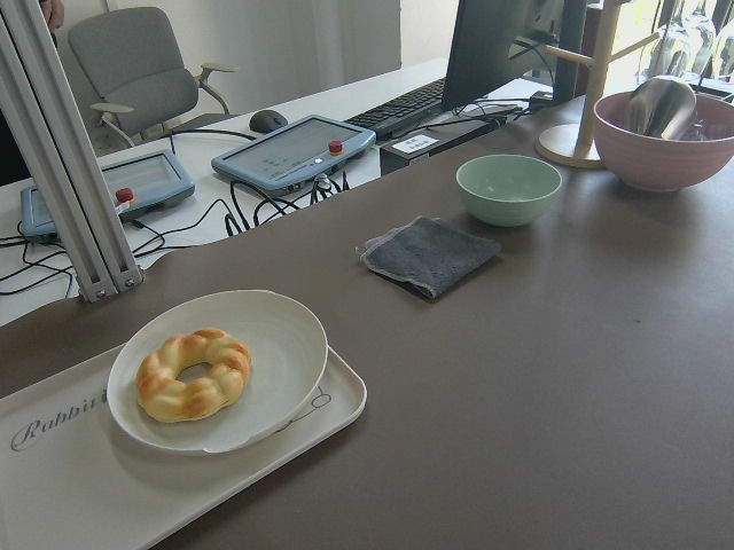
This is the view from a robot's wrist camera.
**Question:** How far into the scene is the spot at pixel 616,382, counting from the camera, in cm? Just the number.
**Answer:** 49.3

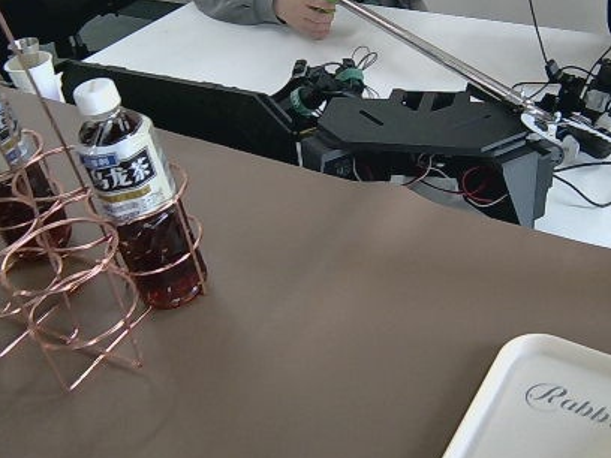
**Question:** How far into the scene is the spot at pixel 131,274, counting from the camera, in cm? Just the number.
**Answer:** 60.9

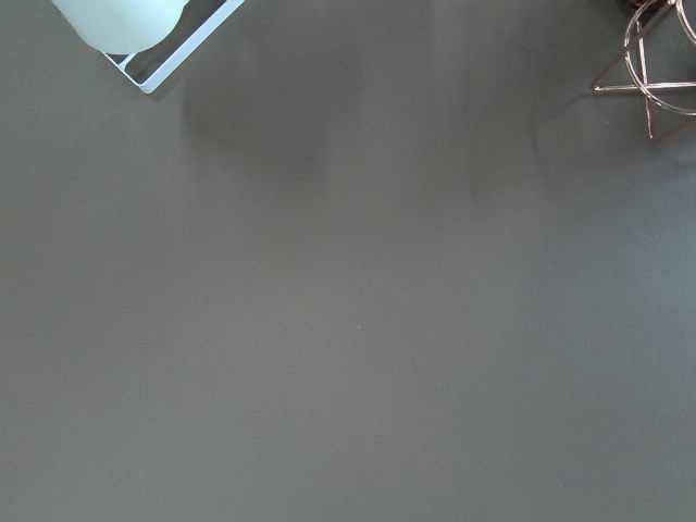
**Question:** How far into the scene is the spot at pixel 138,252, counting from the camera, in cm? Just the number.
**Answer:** 39.3

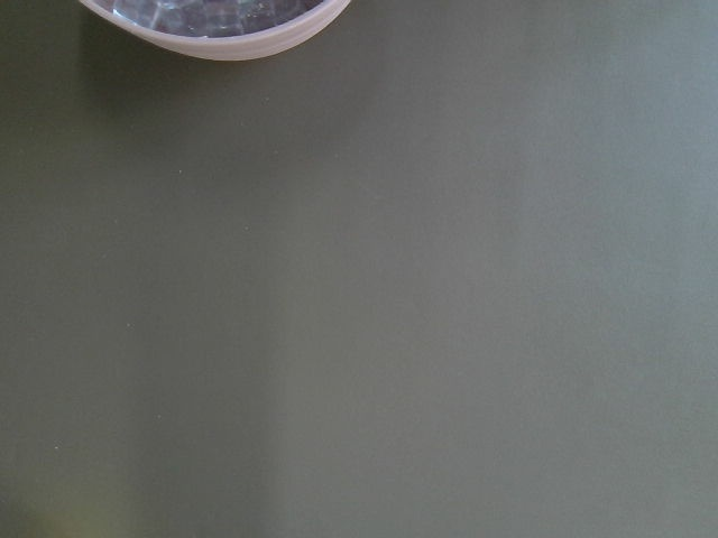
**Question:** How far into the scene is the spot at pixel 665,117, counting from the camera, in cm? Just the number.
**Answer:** 35.2

